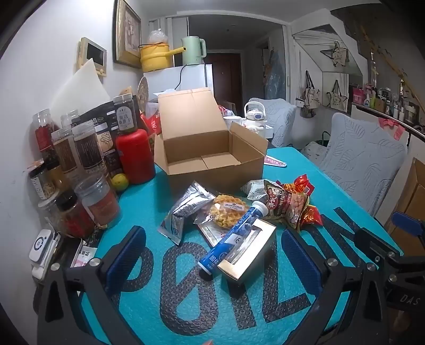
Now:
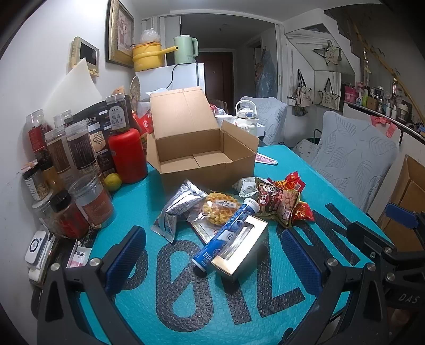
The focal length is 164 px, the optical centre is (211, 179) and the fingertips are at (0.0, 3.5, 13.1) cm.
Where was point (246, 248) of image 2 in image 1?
[254, 252]
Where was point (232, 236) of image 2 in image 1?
[239, 239]
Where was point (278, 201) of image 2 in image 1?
[287, 204]
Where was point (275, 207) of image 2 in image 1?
[283, 210]
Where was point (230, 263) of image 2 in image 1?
[236, 268]
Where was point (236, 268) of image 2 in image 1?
[243, 272]
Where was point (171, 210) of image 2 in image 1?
[178, 211]
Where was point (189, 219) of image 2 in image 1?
[196, 222]
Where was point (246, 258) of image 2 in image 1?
[253, 263]
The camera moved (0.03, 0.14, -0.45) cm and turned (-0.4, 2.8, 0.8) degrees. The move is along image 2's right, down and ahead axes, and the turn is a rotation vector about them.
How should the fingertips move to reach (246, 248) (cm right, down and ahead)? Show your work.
Match in image 1: (254, 252)
Lens distortion: small
With the camera's turn undone = (254, 252) rotated by (0.4, -2.8, -0.8) degrees = (246, 249)
Shift in y = 249 - 248 = 1 px, too small to triangulate
Estimated depth ~ 20.9 cm
Right of the camera ~ 4.9 cm
Down from the camera ~ 9.6 cm
From the fingertips = (right, down, depth) - fingertips = (4.9, 9.6, 20.9) - (0.0, 3.5, 13.1) = (4.9, 6.1, 7.8) cm
Would the fingertips close on that exact spot? no
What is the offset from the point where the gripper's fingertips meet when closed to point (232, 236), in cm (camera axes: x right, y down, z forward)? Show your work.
Match in image 1: (239, 239)
Lens distortion: small
With the camera's turn undone = (239, 239) rotated by (0.4, -2.8, -0.8) degrees = (232, 237)
Shift in y = 237 - 236 = 1 px, too small to triangulate
Estimated depth ~ 24.1 cm
Right of the camera ~ 3.2 cm
Down from the camera ~ 8.8 cm
From the fingertips = (right, down, depth) - fingertips = (3.2, 8.8, 24.1) - (0.0, 3.5, 13.1) = (3.2, 5.3, 11.0) cm
Would the fingertips close on that exact spot? no
